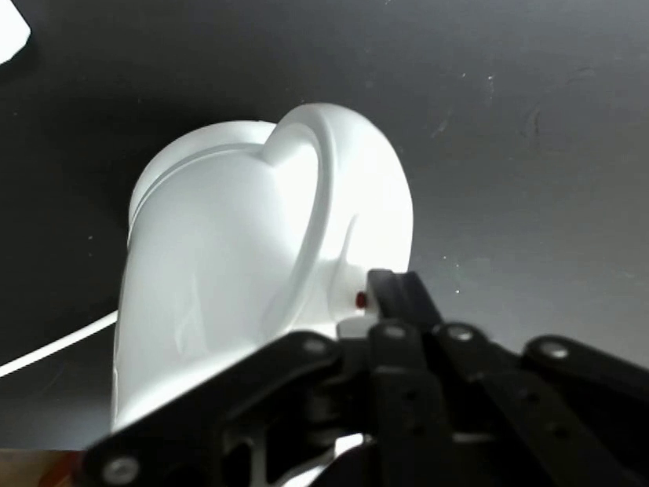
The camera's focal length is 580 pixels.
Is the spot at (x=366, y=201) more than 50 centimeters from where the picture was taken? Format: JSON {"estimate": false}
Find the distance between the spot at (x=371, y=209) and the camera. Report lengths in cm. Format: JSON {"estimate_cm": 19.2}
Would you say the spot at (x=327, y=306) sits under 10 centimeters away from the camera? Format: JSON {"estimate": false}
Distance, the spot at (x=251, y=424) to the spot at (x=366, y=201) (cm)? Format: JSON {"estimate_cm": 10.7}
